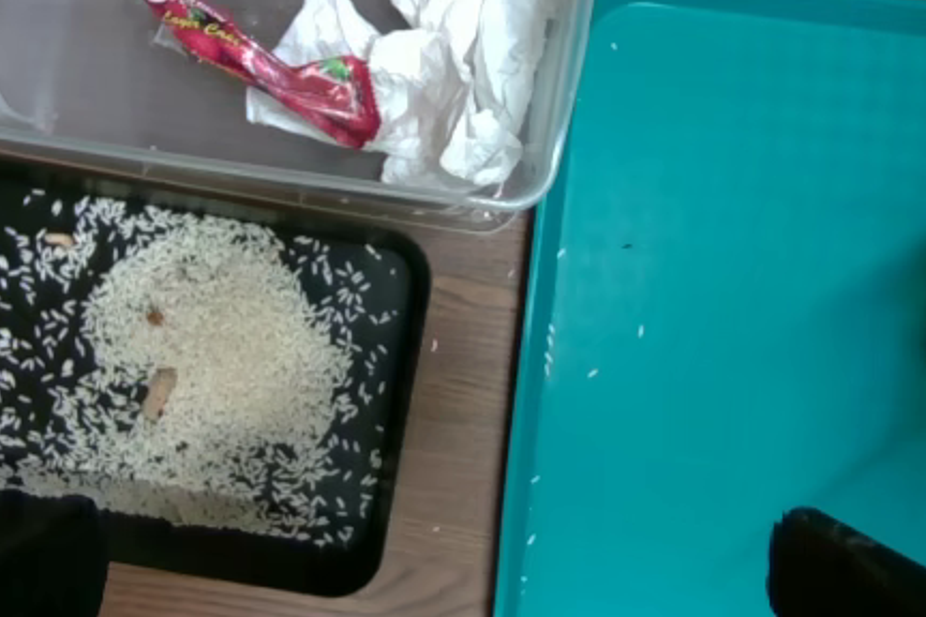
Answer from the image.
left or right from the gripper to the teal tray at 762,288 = right
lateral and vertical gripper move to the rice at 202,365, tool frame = 5.1 in left, 5.1 in down
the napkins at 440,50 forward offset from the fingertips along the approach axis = 11.0 in
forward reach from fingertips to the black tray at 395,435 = 9.2 in
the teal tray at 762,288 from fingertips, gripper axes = 7.0 in right, 3.8 in down, 10.9 in forward
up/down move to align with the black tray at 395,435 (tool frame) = 6.5 in down
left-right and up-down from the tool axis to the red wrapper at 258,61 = 3.4 in left, 1.0 in up
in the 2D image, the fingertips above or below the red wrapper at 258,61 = below
